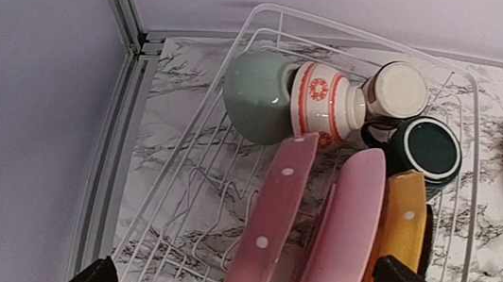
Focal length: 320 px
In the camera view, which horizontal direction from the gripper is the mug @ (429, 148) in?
Right.
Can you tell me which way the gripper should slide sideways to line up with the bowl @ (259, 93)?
Right.
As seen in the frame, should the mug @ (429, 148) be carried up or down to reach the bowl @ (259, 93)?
Up.
